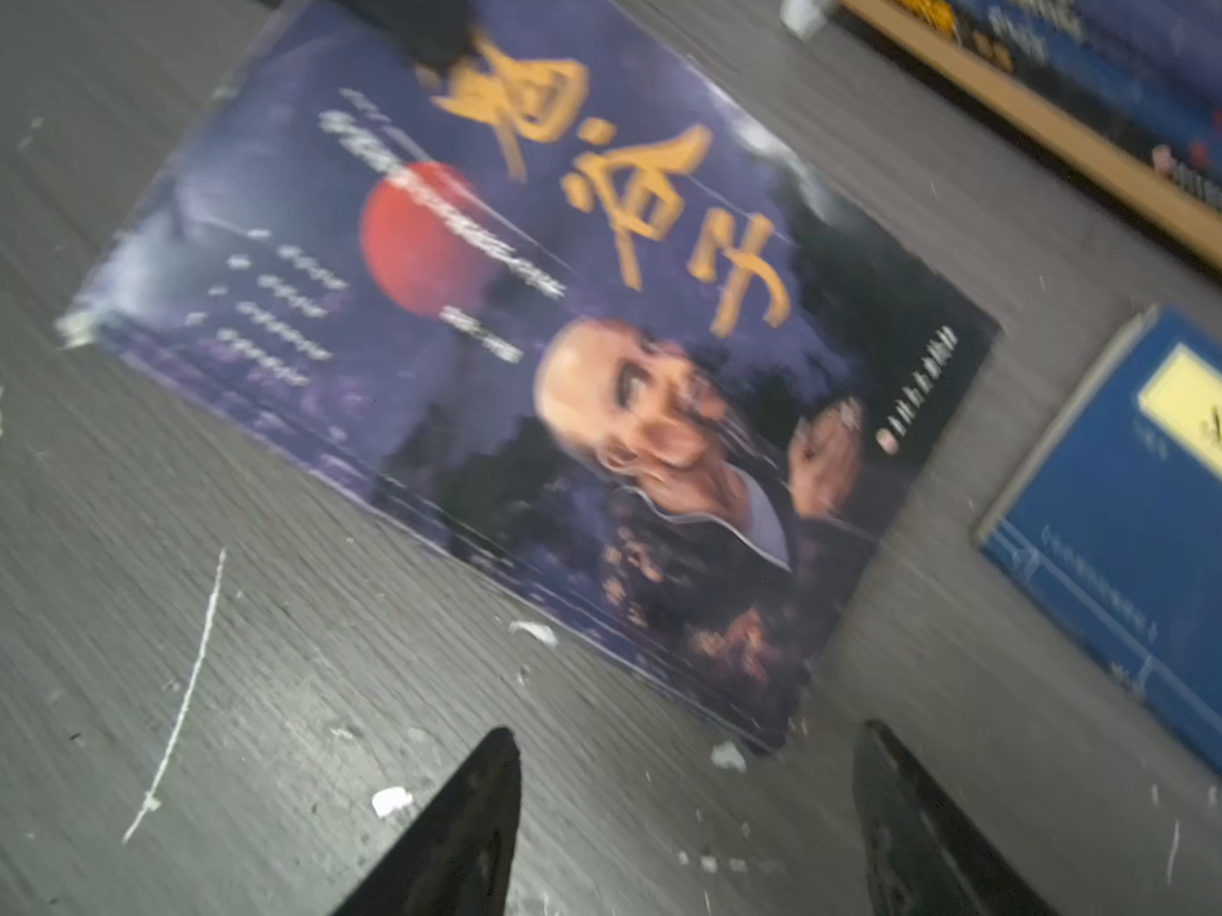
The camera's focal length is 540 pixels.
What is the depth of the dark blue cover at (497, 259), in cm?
14.2
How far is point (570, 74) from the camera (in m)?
0.152
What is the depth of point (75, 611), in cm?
17.4
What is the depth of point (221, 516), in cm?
18.7
